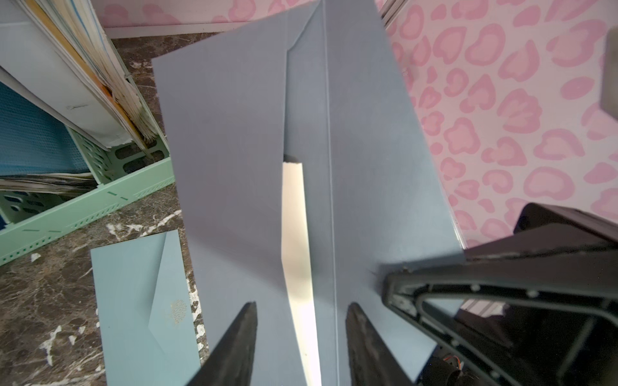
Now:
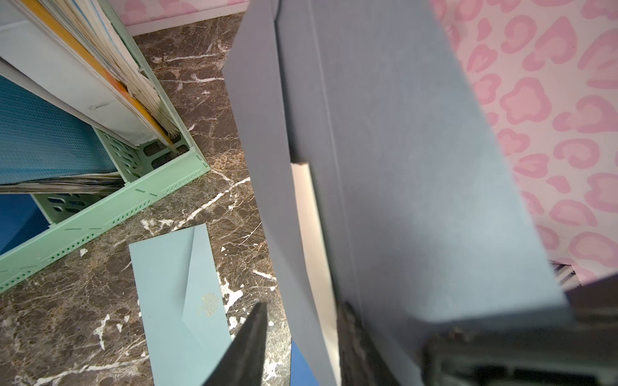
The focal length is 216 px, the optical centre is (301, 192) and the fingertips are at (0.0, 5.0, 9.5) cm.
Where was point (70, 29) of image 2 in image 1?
[69, 37]
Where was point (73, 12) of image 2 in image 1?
[75, 23]
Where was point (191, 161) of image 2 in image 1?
[168, 166]
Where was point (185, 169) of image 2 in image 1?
[162, 174]
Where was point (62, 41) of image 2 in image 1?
[61, 48]
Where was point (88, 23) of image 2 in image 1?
[87, 34]
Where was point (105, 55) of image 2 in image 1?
[96, 62]
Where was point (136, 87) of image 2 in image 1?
[120, 93]
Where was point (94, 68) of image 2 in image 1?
[86, 73]
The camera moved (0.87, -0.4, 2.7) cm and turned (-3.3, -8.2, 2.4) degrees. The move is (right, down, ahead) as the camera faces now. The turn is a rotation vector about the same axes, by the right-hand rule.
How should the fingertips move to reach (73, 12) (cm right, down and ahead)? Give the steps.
Same point in image 1: (75, 23)
Lens distortion: small
Without the rotation = (75, 23) rotated by (3.3, 8.2, -2.4) degrees = (118, 34)
Shift in x = 118 - 73 = 45 px
Pixels from centre = 118 - 301 = -183 px
Depth = (focal length · move right - pixels from centre · move ahead) / shift = (216 · 0.87 - (-183) · 2.7) / 45 = (187.92 - (-494.1)) / 45 = 682.02 / 45 = 15.2 cm
Right of the camera ≈ -16.1 cm
Down from the camera ≈ -12.0 cm
Offset = (right, down, depth) - fingertips = (-16.1, -12.0, 15.2) - (0.0, 5.0, 9.5) = (-16.1, -17.0, 5.7) cm
Between the fingers? no
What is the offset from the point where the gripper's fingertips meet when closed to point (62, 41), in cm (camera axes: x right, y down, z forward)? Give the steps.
Same point in image 1: (61, 48)
Lens distortion: small
Without the rotation = (61, 48) rotated by (3.3, 8.2, -2.4) degrees = (109, 59)
Shift in x = 109 - 62 = 47 px
Pixels from centre = 109 - 301 = -192 px
Depth = (focal length · move right - pixels from centre · move ahead) / shift = (216 · 0.87 - (-192) · 2.7) / 47 = (187.92 - (-518.4)) / 47 = 706.32 / 47 = 15.0 cm
Right of the camera ≈ -16.7 cm
Down from the camera ≈ -9.9 cm
Offset = (right, down, depth) - fingertips = (-16.7, -9.9, 15.0) - (0.0, 5.0, 9.5) = (-16.7, -14.9, 5.5) cm
Between the fingers? no
